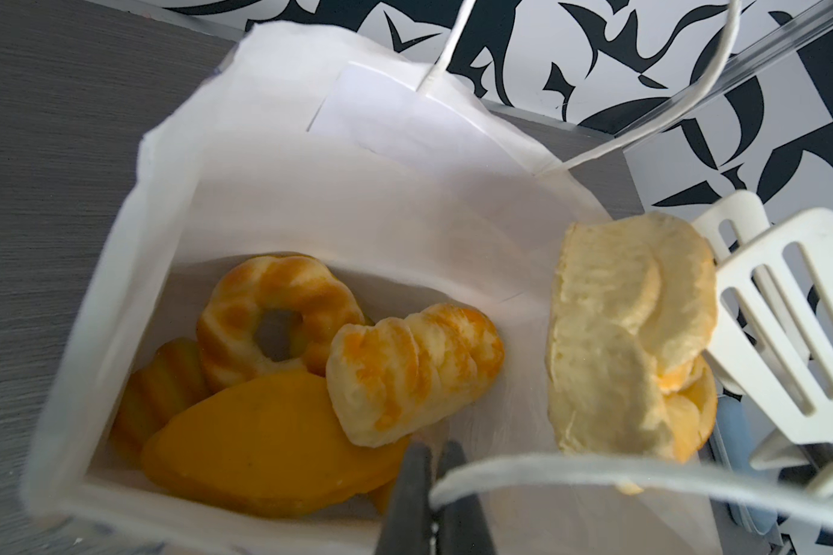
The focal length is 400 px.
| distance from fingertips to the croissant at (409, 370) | 0.113m |
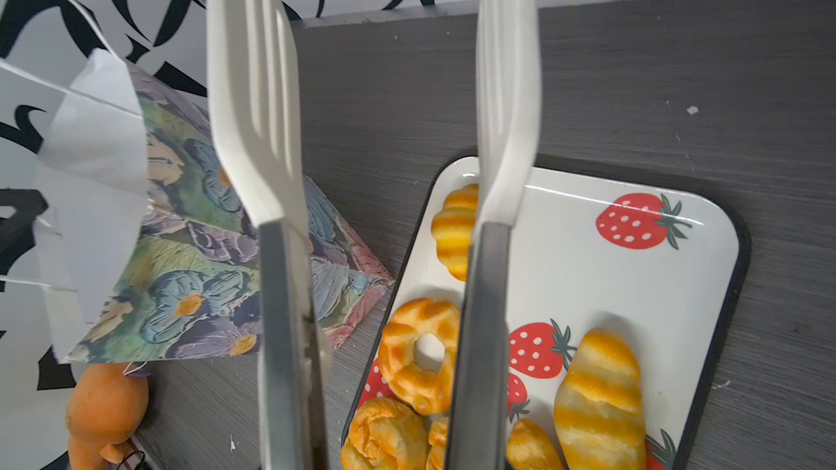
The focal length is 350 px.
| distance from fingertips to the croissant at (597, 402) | 0.236m |
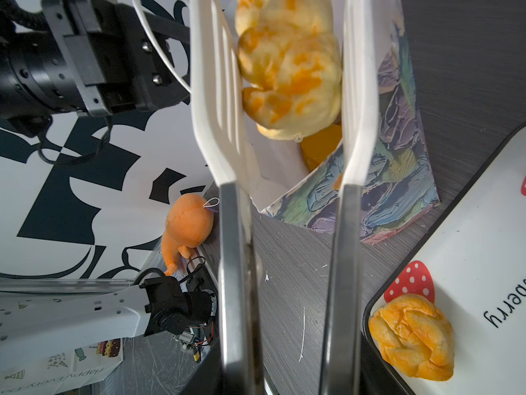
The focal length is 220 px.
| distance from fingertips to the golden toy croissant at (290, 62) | 0.105m |
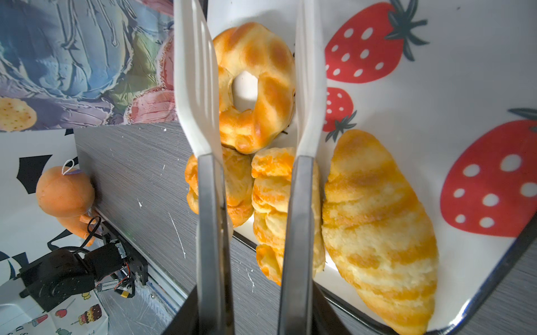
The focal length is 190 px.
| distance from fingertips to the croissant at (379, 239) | 0.076m |
